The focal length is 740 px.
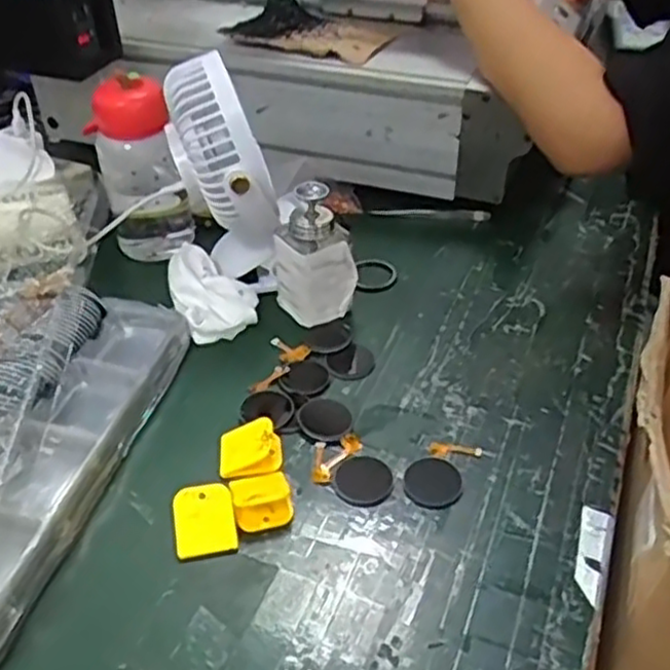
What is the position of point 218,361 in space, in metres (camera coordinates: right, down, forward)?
(-0.097, 0.022, 0.617)

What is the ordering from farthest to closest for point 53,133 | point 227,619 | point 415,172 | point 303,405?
point 53,133 → point 415,172 → point 303,405 → point 227,619

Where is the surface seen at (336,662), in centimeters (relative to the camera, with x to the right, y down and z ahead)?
(0.1, 18.3, 41.3)

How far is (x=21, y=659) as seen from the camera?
0.42 metres

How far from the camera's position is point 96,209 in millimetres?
693

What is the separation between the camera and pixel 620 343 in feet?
2.02

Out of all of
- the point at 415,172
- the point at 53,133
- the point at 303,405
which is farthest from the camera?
the point at 53,133

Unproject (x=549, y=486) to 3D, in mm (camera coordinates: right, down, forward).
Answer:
(147, 104, 509)

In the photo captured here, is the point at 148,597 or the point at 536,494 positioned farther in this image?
the point at 536,494

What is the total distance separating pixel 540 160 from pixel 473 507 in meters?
0.34

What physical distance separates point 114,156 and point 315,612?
1.477 feet

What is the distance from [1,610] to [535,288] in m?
0.49

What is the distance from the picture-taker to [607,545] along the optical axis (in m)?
0.47

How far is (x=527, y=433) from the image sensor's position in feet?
1.79

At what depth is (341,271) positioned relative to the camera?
24.49 inches

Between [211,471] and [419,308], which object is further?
[419,308]

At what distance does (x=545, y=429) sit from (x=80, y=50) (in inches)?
22.08

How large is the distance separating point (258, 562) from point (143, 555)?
0.07 m

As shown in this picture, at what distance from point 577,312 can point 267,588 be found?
1.216ft

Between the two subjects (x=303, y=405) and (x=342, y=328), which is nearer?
(x=303, y=405)

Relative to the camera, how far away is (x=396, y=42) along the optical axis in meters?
0.83

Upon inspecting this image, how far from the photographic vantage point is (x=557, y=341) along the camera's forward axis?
0.62 m

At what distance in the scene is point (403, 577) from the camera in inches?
18.03
